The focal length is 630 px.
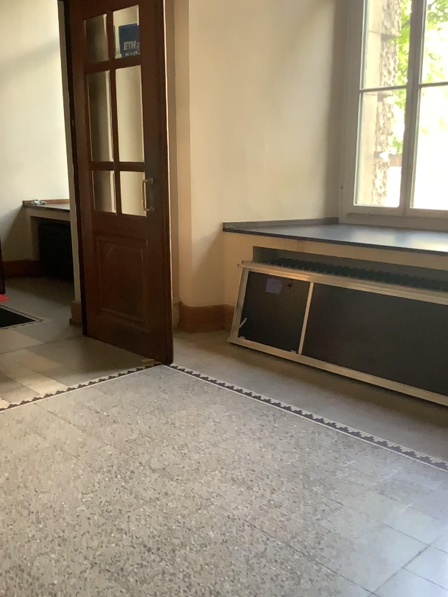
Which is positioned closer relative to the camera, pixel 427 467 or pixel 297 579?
pixel 297 579

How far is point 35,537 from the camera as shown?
8.05 feet

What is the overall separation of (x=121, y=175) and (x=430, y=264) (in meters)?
2.30

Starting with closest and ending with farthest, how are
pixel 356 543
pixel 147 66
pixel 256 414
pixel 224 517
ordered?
pixel 356 543 < pixel 224 517 < pixel 256 414 < pixel 147 66

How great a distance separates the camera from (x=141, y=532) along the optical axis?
8.21ft

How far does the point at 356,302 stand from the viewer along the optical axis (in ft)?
14.2

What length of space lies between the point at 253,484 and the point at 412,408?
1346mm

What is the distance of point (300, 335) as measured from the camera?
465 centimetres

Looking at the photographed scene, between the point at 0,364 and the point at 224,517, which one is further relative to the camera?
the point at 0,364

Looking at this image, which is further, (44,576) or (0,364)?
(0,364)

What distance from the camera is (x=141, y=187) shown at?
4.47 metres

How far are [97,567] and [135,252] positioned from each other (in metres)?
2.69

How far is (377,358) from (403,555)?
6.45 feet

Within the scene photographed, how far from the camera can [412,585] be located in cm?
220

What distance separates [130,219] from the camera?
463 cm

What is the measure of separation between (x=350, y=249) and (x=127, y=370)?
1843 mm

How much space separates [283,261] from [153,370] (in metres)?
1.33

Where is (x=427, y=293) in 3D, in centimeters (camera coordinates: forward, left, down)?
(403, -131, -3)

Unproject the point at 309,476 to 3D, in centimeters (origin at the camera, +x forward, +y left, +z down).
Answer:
(296, -41, 84)

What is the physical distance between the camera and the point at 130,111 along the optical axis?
4530 millimetres

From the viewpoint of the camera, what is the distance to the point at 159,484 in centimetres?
287

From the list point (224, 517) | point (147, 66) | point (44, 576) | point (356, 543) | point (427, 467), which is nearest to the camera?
point (44, 576)

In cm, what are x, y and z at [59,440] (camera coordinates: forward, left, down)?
(331, 87, 75)
